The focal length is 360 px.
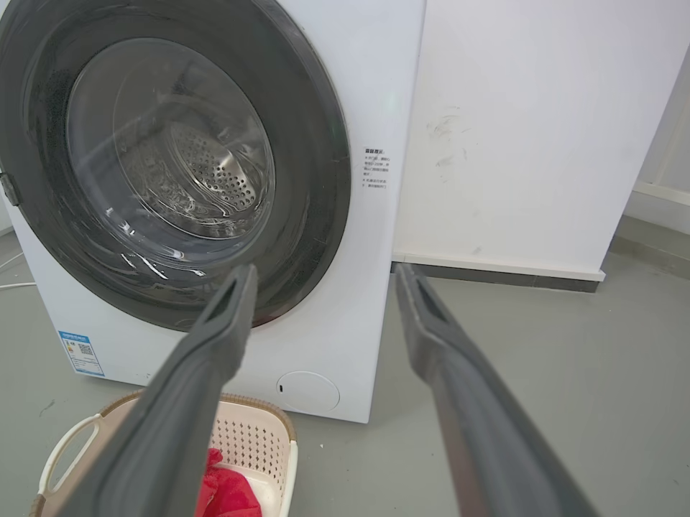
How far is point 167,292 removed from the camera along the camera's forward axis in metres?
0.52

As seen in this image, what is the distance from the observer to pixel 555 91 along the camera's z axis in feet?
2.92

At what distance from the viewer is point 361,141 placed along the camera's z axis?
41.6cm

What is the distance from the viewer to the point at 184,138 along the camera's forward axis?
485mm

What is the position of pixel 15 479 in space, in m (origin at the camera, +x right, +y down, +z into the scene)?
(-0.550, 0.371, 0.537)

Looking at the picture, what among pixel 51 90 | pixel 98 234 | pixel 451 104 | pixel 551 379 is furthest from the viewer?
pixel 451 104

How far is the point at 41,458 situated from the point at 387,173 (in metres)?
0.75

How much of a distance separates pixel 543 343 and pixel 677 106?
92.6 centimetres

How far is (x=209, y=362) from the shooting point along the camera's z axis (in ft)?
0.27

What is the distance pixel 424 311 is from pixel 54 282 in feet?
2.36

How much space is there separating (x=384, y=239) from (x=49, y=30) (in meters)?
0.46

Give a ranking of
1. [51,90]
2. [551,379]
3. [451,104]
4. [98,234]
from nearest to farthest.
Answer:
1. [51,90]
2. [98,234]
3. [551,379]
4. [451,104]

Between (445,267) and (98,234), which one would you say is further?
(445,267)

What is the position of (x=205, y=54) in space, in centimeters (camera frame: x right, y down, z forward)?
(-15.4, -22.5, 37.7)

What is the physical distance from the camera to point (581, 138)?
3.061 ft

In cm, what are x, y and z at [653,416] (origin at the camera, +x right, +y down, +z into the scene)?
(62.6, 32.2, 74.4)

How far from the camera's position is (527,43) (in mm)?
848

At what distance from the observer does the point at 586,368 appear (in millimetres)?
861

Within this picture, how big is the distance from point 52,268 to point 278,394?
0.45 metres

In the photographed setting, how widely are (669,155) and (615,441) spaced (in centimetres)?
105.6

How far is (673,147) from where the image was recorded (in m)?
1.22

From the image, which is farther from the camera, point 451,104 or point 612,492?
point 451,104

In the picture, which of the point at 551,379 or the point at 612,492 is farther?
the point at 551,379
